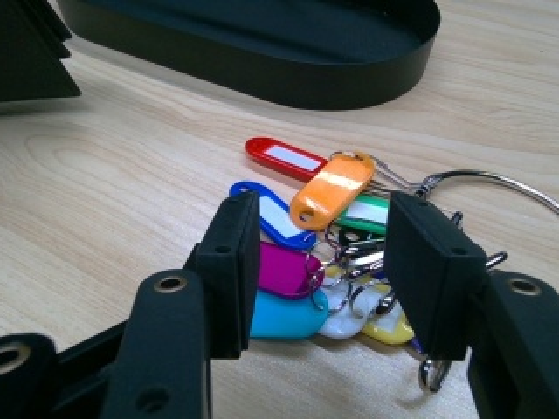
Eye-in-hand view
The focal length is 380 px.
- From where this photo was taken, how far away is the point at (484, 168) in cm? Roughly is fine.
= 19
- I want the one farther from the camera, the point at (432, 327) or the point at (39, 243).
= point at (39, 243)
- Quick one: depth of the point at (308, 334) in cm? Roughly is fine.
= 13
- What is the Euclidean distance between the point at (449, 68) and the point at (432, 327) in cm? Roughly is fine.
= 24
